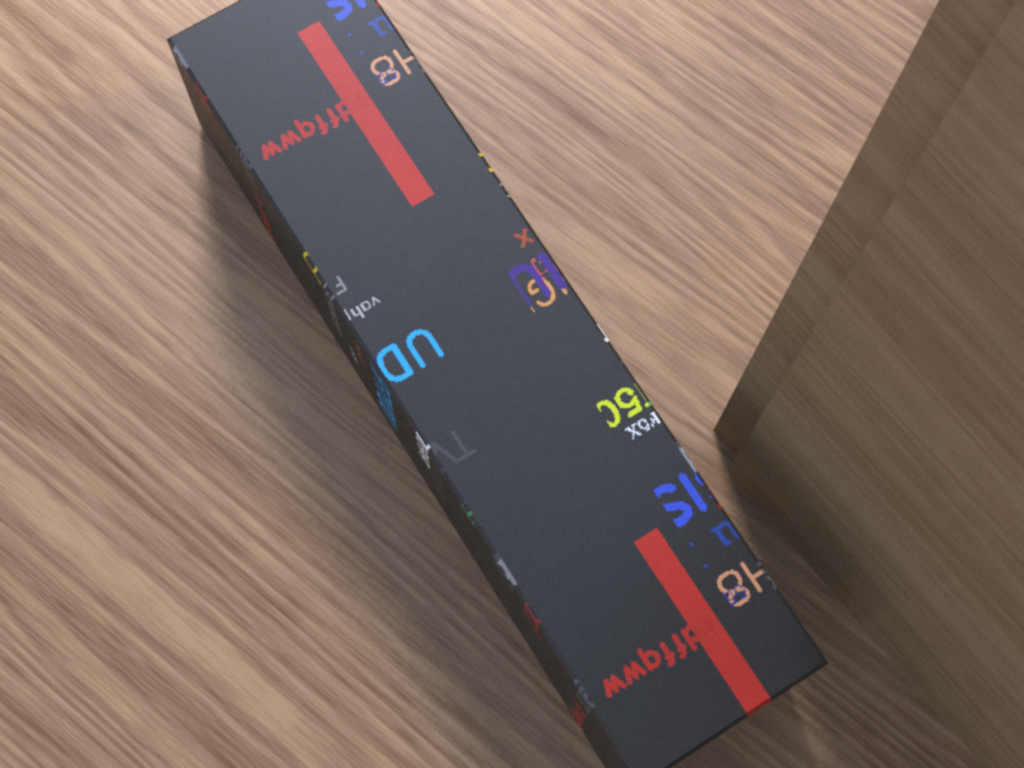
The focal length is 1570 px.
> For this image, determine the depth of point (610,595). Measure in mm. Reply in plain English.
About 292 mm from the camera.
> the depth at point (573,256) (mm)? Reply in plain English.
The depth is 356 mm.
> what is distance of point (458,752) to the camera
Measure in mm. Reply in plain English.
Depth: 323 mm.
> How far off is point (780,467) from whoever took this picture (mm)? Reply in plain English.
Approximately 310 mm.
> Is point (749,379) more distant from the camera than 100 mm? (yes/no)
yes
